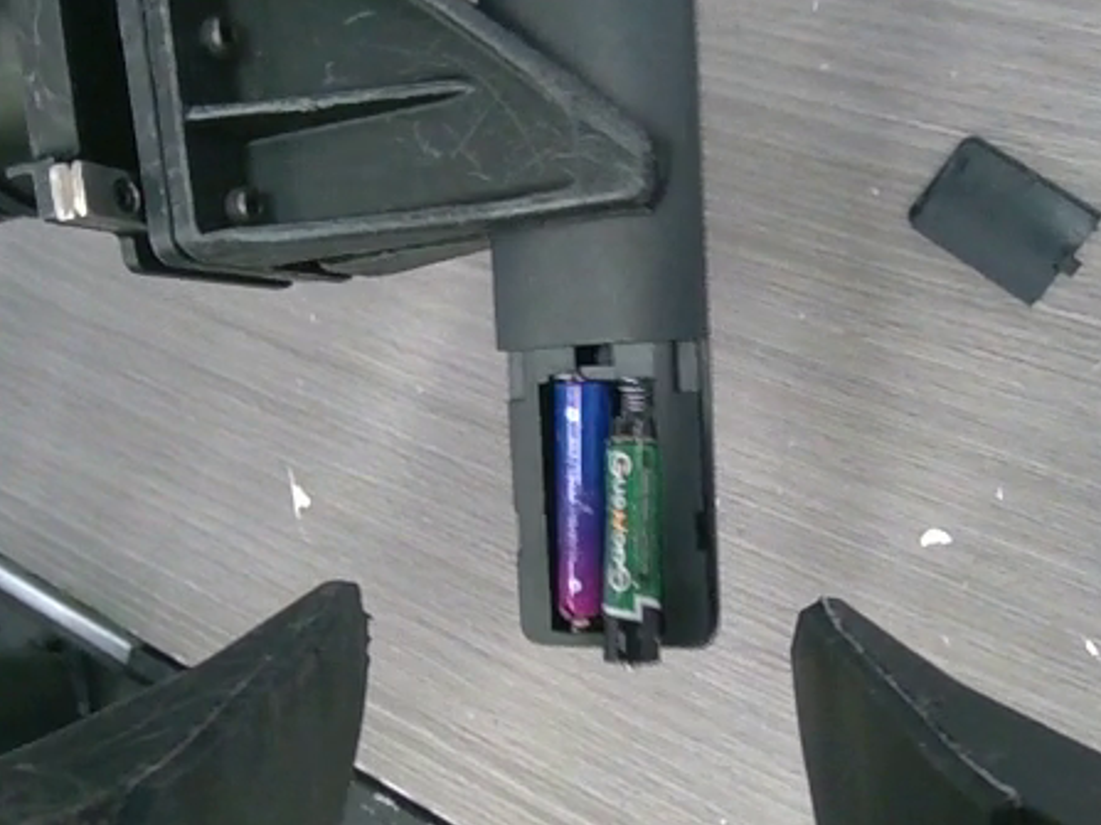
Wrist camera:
Ranking the objects by how close they appear to the image's bottom edge, closest first, does the purple-blue battery seen at (577, 483) rank above the remote?
Answer: yes
Suppose a haze effect is added that grows stronger toward the top of the picture; which of the remote or the dark green battery seen at (631, 523) looks hazier?
Answer: the remote
Would the NumPy slice img[:, img.shape[1] // 2:] include the black battery cover seen at (1006, 215)?
Answer: yes
